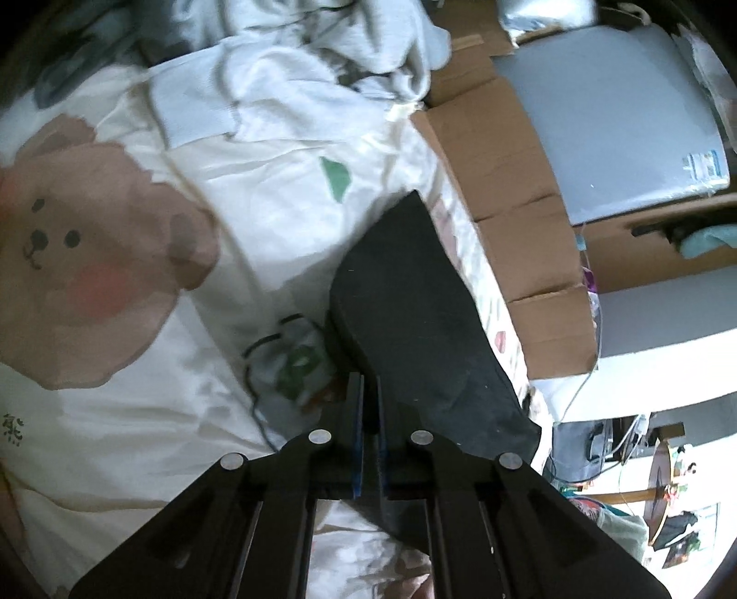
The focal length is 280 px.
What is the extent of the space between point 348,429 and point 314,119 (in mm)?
237

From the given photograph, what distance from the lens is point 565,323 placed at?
56.9cm

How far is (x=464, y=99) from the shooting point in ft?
1.582

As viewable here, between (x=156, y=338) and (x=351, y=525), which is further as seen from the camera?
(x=351, y=525)

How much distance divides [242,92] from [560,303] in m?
0.702

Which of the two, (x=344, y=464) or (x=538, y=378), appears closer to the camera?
(x=344, y=464)

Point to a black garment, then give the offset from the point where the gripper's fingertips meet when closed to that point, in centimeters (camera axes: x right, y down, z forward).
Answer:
(406, 300), offset (4.2, -4.5, 17.8)

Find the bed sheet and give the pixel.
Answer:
(115, 415)

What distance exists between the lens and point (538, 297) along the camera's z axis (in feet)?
1.927

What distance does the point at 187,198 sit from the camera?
16.1 cm

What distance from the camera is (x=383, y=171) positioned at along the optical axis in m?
0.334

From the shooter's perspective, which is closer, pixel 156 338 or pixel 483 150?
pixel 156 338

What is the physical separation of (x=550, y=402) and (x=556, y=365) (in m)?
0.160

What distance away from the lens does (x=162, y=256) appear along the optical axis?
0.472 ft

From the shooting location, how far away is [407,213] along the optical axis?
1.105ft

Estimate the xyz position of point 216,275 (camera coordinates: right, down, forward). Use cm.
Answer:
(-10.3, -2.3, 17.3)

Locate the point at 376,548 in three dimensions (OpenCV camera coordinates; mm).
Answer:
(9, 245, 214)

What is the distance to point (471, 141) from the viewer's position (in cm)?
52.6
